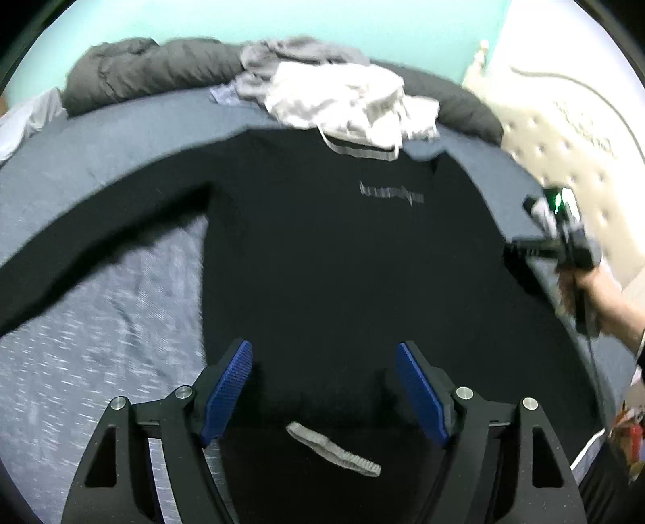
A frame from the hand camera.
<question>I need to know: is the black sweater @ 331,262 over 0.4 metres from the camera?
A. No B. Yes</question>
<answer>A. No</answer>
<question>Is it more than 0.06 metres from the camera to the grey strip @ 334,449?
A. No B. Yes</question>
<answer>B. Yes</answer>
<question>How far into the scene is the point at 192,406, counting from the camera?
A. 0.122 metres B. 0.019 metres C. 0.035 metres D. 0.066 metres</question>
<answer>D. 0.066 metres</answer>
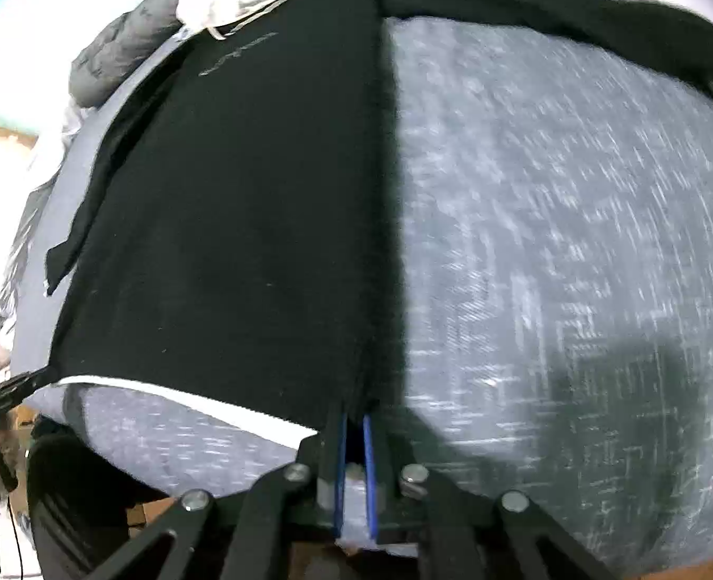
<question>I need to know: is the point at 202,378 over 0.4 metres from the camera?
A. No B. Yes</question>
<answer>A. No</answer>
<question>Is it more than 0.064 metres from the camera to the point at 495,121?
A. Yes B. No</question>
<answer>A. Yes</answer>
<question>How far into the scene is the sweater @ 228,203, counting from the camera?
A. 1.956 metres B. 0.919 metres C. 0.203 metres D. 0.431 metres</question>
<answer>C. 0.203 metres</answer>
